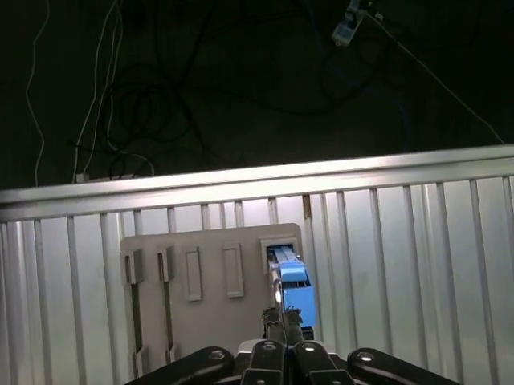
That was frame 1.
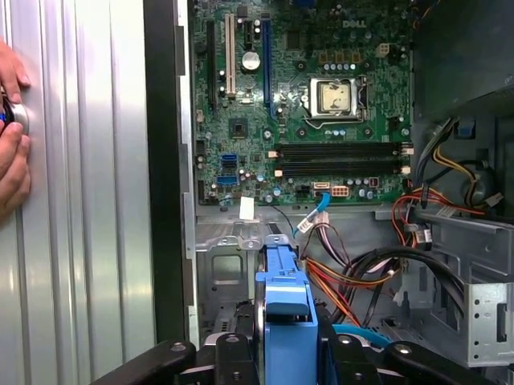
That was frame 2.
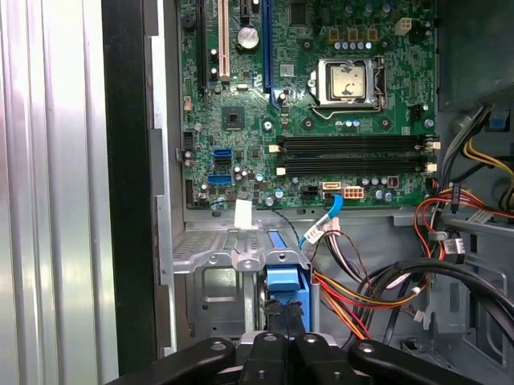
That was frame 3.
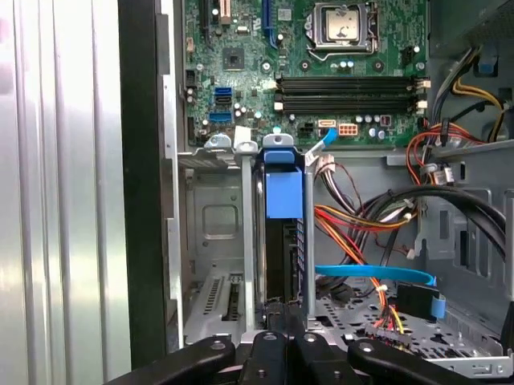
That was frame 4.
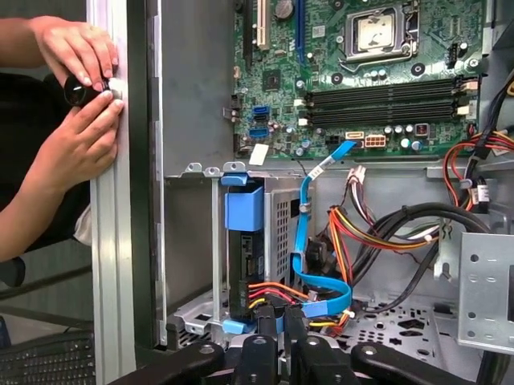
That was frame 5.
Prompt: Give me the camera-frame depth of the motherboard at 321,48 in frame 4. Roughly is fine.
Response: 314 mm.

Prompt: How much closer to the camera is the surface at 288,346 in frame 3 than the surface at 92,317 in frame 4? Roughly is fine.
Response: 213 mm.

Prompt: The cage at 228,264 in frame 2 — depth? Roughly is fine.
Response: 376 mm.

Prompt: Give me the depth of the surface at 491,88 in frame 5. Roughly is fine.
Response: 278 mm.

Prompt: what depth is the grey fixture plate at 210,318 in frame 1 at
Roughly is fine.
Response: 356 mm.

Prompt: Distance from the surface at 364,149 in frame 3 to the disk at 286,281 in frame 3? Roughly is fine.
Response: 186 mm.

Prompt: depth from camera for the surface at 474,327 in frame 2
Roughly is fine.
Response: 224 mm.

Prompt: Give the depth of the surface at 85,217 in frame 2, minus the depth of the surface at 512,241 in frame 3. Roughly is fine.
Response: 150 mm.

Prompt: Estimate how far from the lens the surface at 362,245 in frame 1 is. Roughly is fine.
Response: 370 mm.

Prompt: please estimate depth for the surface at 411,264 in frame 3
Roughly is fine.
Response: 264 mm.

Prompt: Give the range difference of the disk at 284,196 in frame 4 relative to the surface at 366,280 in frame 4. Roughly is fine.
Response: -158 mm.

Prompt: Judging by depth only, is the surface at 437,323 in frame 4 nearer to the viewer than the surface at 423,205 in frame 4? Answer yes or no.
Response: Yes.

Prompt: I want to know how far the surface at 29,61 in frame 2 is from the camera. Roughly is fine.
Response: 362 mm.

